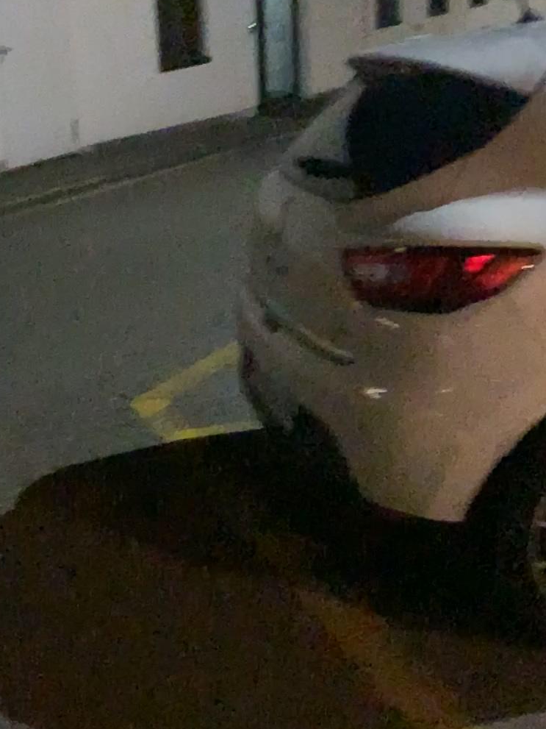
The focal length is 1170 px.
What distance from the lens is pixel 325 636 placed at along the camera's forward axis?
9.21 ft

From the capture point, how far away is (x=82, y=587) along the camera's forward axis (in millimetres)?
3103

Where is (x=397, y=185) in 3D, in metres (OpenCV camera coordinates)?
(0.29, -0.42, 2.75)

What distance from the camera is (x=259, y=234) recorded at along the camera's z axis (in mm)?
3526

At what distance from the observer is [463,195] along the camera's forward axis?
2.55 metres

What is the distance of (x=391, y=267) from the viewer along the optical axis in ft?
8.75

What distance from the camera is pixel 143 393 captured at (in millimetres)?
4520

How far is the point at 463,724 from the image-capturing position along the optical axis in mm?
2449

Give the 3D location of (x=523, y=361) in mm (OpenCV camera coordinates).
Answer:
(522, -7, 2440)

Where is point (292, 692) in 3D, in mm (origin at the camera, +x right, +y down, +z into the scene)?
(43, 718, 2599)

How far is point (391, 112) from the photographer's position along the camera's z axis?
2.86 metres

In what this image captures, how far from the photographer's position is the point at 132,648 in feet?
9.19

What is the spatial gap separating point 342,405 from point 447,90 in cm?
81
